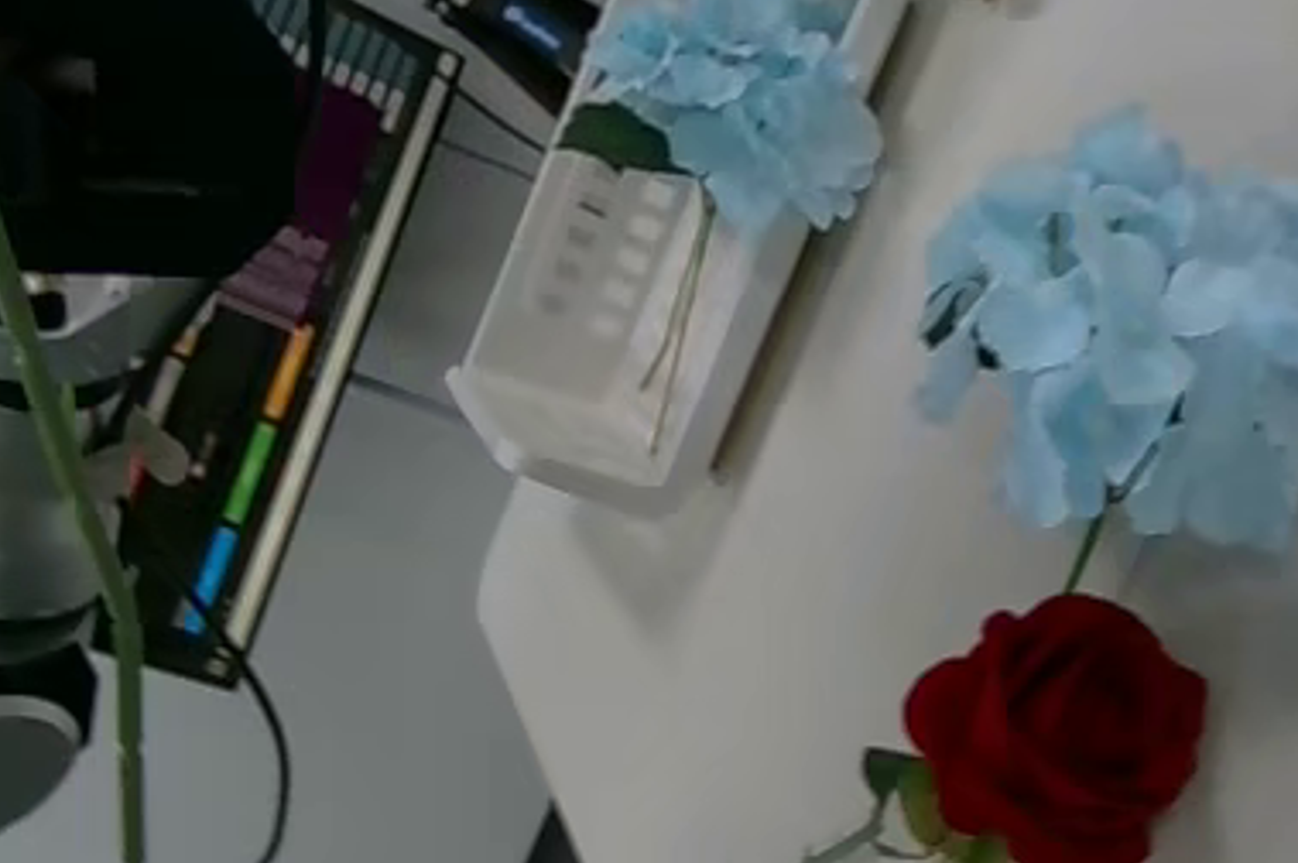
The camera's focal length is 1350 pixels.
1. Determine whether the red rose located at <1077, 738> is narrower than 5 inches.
Yes
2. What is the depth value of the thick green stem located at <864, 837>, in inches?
Estimated at 21.0 inches.
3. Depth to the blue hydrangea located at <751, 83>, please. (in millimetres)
Its depth is about 665 millimetres.
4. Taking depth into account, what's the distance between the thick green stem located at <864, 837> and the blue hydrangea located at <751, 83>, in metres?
Around 0.369 metres, point to point.
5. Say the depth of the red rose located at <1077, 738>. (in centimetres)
It's 37.4 centimetres away.
